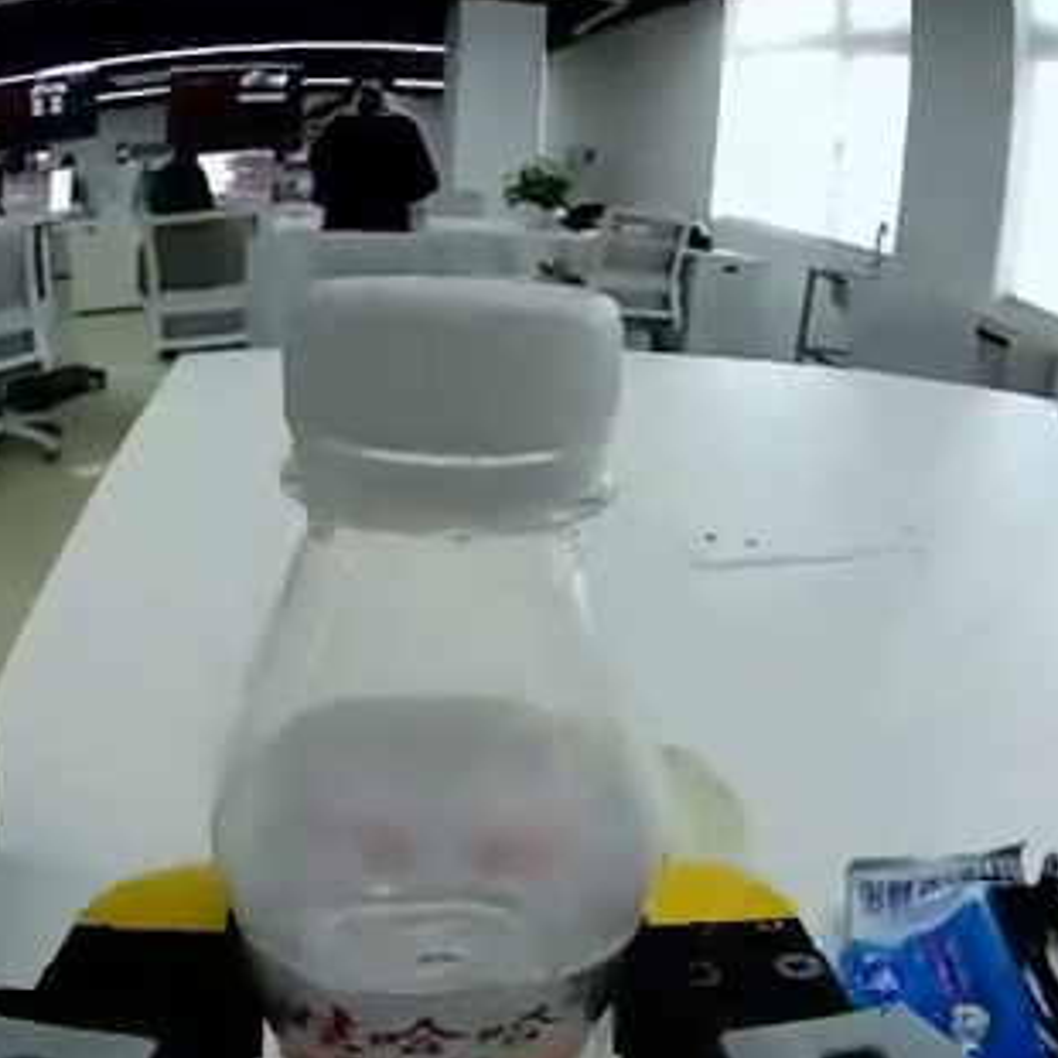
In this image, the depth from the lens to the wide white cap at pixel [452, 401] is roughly 0.056 metres.
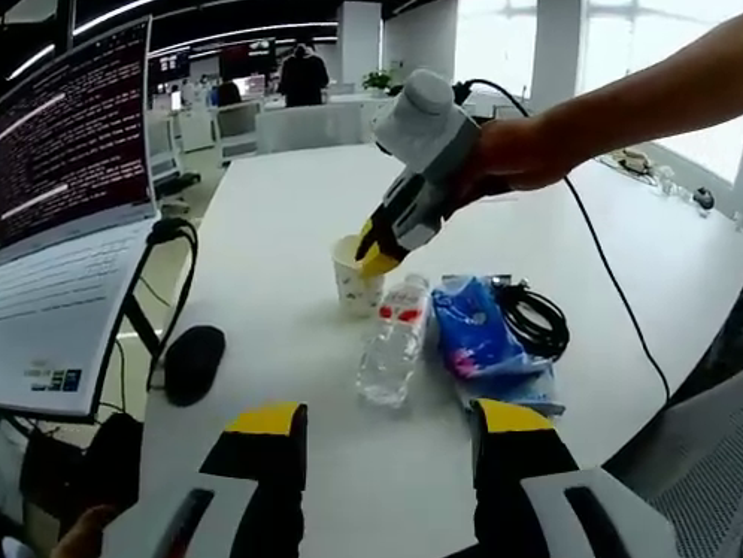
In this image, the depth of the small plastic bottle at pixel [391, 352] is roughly 0.282 metres.
